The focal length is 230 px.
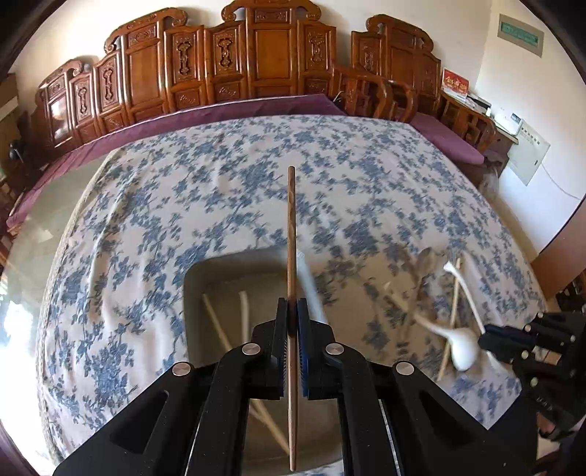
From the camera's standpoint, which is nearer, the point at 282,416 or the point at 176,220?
the point at 282,416

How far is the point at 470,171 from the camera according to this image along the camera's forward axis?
2.918 feet

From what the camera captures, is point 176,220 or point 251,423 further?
point 176,220

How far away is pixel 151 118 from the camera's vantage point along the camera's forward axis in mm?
921

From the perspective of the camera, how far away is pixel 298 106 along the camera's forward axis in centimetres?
89.8

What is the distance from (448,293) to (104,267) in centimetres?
51.5

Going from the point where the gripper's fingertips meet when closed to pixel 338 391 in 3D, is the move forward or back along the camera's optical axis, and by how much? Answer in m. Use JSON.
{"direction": "back", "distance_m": 0.066}

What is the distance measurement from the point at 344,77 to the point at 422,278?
1.074 meters

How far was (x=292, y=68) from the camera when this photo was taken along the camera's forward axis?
3.029ft

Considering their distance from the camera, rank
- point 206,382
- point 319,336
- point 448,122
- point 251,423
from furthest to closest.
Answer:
point 448,122, point 251,423, point 319,336, point 206,382

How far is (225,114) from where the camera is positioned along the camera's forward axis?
2.788 feet

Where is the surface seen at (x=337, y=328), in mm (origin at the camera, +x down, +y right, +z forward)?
(88, 49, 236)

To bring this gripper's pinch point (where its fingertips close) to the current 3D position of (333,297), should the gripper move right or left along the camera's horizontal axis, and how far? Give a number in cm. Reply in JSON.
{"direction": "right", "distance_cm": 4.8}

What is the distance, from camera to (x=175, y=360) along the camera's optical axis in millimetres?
200

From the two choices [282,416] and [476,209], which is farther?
[476,209]

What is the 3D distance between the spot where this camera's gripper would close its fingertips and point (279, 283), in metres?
0.131

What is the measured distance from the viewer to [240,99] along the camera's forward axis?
996mm

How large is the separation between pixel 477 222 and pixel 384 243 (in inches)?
10.78

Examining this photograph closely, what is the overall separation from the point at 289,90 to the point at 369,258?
44.97 inches

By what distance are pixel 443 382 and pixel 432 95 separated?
171.7 centimetres

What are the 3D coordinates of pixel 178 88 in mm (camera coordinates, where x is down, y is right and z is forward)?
(-860, -607, 858)

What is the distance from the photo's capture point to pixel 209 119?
829 mm

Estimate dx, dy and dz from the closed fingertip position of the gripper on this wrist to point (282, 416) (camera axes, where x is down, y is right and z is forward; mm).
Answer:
(129, -9, 46)

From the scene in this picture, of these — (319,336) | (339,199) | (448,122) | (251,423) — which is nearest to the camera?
(319,336)

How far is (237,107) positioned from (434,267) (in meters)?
1.049

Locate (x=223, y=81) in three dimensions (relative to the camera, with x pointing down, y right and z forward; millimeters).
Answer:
(-885, -362, 903)

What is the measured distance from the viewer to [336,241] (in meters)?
0.308
